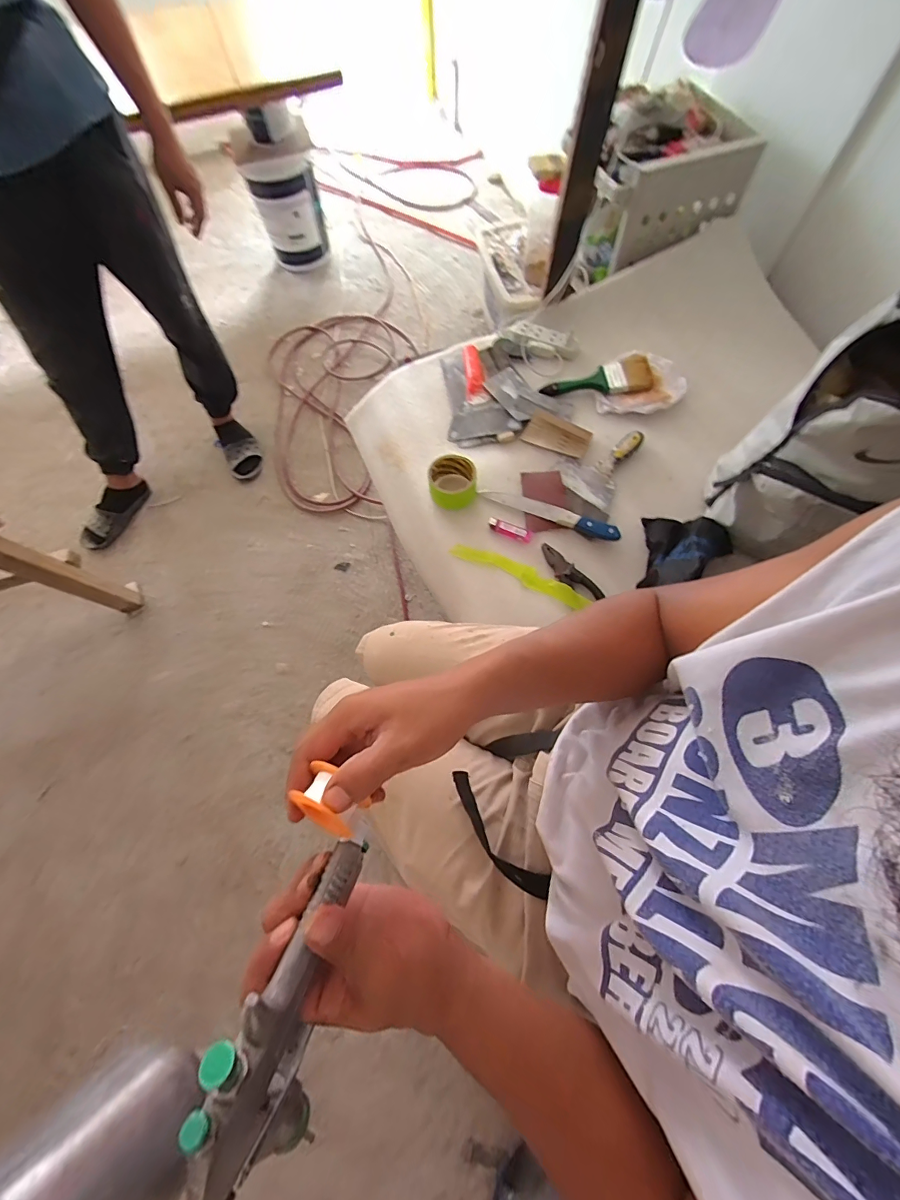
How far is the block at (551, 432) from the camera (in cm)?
82.3
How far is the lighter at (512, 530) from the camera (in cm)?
75.7
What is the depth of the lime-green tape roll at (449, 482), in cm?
77.3
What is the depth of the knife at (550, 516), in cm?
75.5
